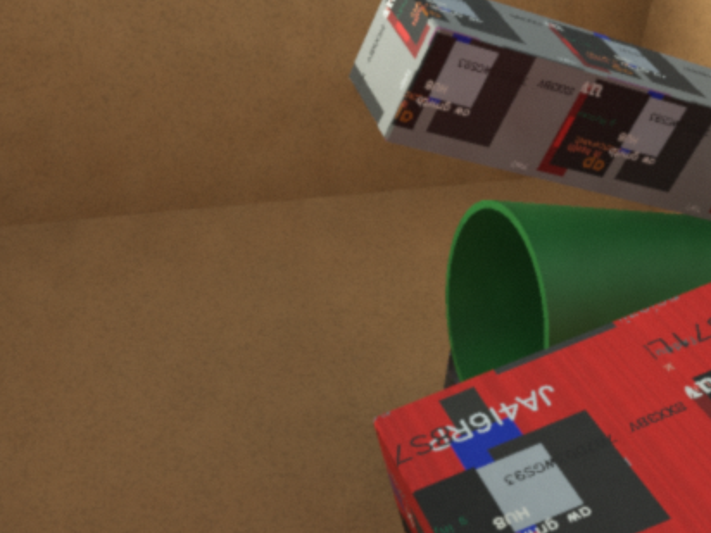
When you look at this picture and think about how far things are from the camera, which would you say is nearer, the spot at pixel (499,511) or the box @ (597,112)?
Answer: Should be the spot at pixel (499,511).
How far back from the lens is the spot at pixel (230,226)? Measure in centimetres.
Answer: Maybe 63.2 centimeters.
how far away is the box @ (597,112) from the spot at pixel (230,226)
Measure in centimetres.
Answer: roughly 27.2 centimeters
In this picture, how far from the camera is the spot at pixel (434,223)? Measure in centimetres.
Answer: The depth is 65.2 centimeters.
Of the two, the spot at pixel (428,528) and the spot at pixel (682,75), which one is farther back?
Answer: The farther one is the spot at pixel (682,75).
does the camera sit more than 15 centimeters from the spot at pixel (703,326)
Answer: yes
